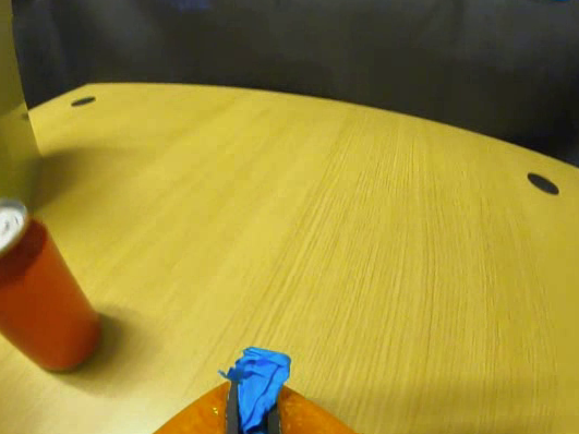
As the crow flies, the red pop can seen at (25, 289) to the yellow wooden table seen at (383, 254) is 260 mm.
The photo places the spot at (1, 376) at a depth of 161 mm.
The range from the camera to the red pop can seen at (25, 289) is 135 mm.
The spot at (110, 160) sits 406 mm from the camera.
The yellow wooden table seen at (383, 254) appears at a camera distance of 294 mm.
Relative to the camera, the spot at (216, 339) sits at a depth of 212 mm.
